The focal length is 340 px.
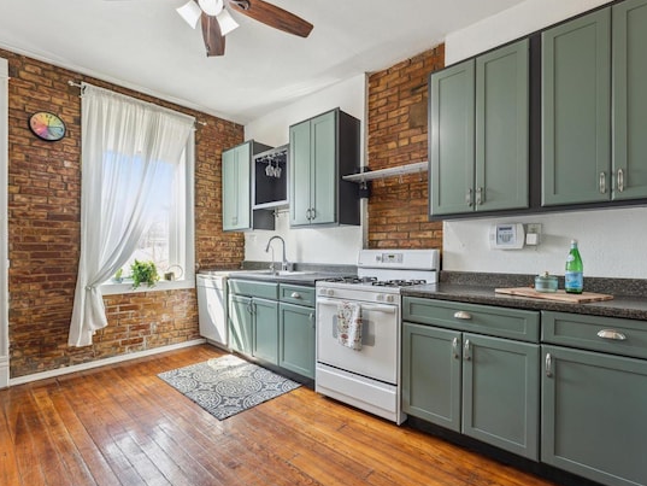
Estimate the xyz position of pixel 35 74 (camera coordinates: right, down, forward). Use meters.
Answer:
(-2.57, -1.51, 3.14)

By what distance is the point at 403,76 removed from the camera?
3.07 metres

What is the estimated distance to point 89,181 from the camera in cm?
334

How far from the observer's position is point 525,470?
176cm

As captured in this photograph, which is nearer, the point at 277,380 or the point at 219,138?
the point at 277,380

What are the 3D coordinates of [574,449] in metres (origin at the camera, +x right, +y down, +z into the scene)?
(1.20, 0.98, 1.57)

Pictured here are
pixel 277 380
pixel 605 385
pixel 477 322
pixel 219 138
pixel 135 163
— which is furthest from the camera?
pixel 219 138

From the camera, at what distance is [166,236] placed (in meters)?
4.06

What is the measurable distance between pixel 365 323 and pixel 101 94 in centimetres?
337

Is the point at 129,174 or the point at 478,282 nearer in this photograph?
the point at 478,282

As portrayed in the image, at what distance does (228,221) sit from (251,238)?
1.35 feet

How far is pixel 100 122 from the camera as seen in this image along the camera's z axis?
342 centimetres

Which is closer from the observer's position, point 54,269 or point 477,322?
point 477,322

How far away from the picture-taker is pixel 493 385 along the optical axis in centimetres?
182

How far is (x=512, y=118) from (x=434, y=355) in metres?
1.53

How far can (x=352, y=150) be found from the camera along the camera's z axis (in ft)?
10.7

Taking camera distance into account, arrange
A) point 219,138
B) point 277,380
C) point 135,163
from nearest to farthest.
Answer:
1. point 277,380
2. point 135,163
3. point 219,138

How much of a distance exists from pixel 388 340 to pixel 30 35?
367 cm

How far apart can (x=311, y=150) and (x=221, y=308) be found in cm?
199

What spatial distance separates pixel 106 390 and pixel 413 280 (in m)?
2.73

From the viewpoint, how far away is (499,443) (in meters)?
1.80

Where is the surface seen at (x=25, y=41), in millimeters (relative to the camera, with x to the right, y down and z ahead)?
(-2460, -1666, 2907)

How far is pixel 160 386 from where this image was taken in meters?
2.95
